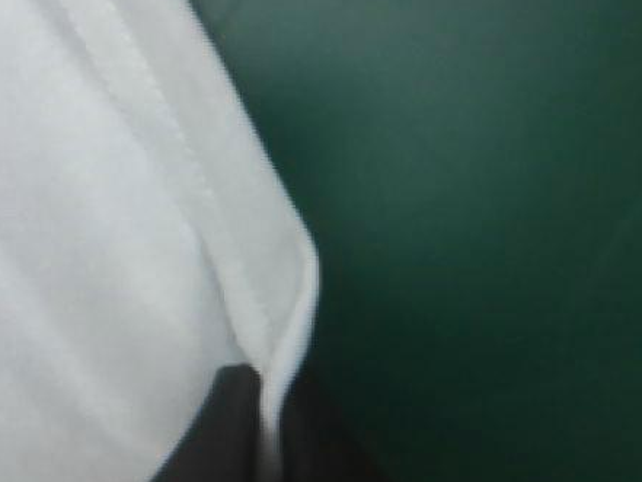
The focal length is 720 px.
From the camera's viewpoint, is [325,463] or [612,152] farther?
[612,152]

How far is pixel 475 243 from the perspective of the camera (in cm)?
11.6

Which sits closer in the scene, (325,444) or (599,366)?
(325,444)

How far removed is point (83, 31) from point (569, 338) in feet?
0.300

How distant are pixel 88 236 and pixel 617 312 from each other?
0.086 metres

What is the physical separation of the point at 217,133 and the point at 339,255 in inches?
1.07

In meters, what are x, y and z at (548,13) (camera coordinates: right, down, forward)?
(0.033, -0.034, 0.109)

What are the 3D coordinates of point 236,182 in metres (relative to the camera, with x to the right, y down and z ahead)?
(-0.013, -0.009, 0.111)

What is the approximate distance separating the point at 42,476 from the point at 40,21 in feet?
0.238

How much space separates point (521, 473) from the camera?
0.126 m

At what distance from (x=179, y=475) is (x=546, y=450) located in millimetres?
69

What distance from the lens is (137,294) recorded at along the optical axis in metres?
0.115

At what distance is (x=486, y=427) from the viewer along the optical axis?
0.123 meters

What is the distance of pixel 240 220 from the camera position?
0.112 meters

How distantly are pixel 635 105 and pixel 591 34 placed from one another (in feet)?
0.043

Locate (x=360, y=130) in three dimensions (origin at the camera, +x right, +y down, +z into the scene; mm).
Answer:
(6, -17, 110)

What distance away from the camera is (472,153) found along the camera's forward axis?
0.113m

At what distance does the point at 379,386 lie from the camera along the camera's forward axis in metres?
0.120

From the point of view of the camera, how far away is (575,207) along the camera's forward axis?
117 mm

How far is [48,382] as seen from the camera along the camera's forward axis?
0.114 metres

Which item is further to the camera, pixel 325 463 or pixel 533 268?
pixel 533 268
